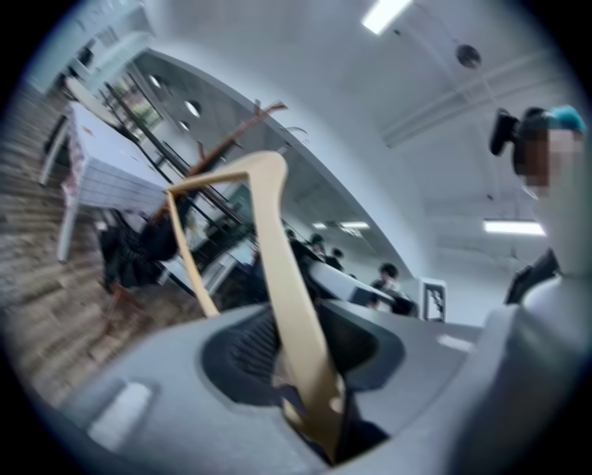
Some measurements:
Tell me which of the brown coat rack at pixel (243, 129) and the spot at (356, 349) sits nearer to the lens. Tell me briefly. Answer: The closer one is the spot at (356, 349).
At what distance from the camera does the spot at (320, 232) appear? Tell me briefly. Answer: Around 5.89 metres.
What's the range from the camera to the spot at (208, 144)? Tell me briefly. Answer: Approximately 4.81 metres.
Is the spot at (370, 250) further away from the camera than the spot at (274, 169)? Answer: yes
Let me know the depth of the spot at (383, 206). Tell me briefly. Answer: It's 1.91 metres away.
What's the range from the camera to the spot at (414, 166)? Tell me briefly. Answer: The camera is 1.82 metres from the spot at (414, 166).
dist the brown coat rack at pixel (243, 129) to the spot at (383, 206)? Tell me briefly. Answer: Somewhere around 2.05 metres.
